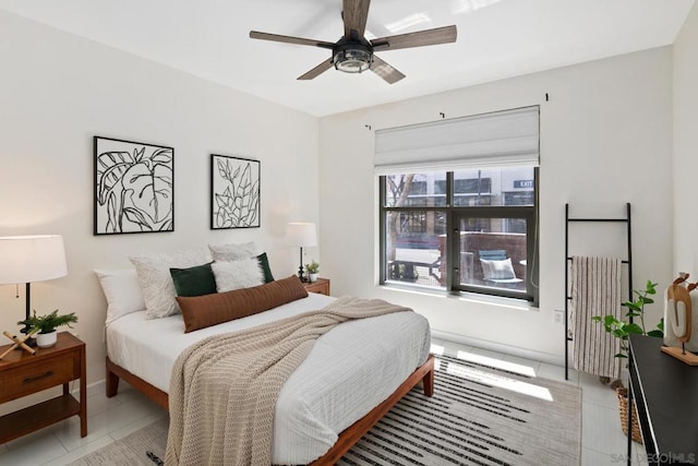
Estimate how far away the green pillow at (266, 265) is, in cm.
326.2
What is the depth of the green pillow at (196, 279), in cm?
268.8
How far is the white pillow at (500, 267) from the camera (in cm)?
363.7
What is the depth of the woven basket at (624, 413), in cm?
222.7
